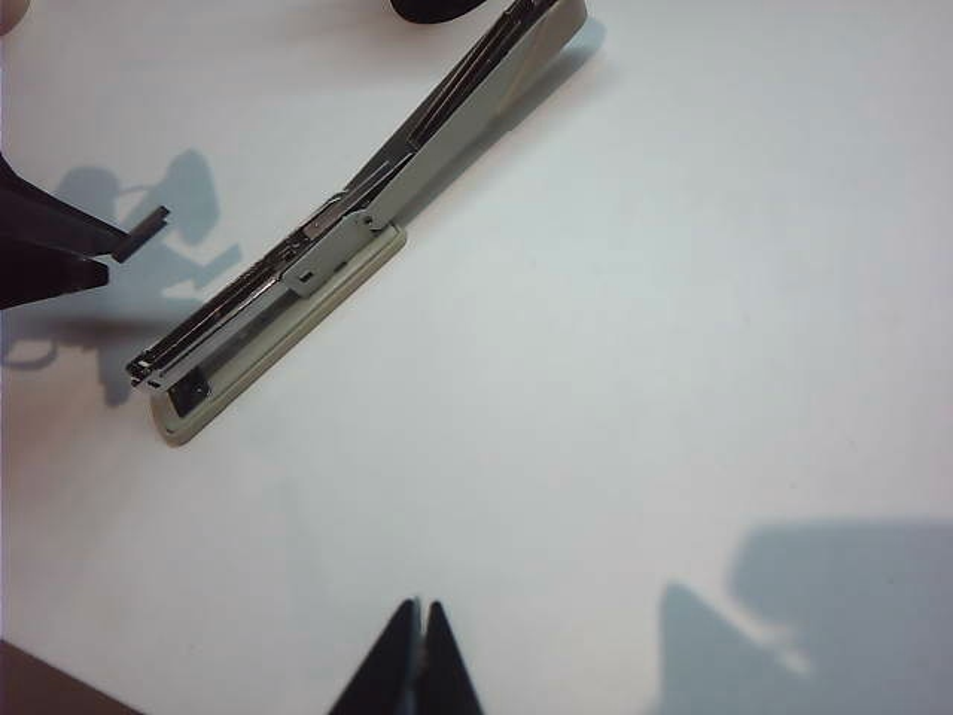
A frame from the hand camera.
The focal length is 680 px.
Measured against the claw, the small grey metal strip at (x=146, y=231) lies left.
The along-axis distance from the fingertips to the small grey metal strip at (x=146, y=231) works out to 11 in.
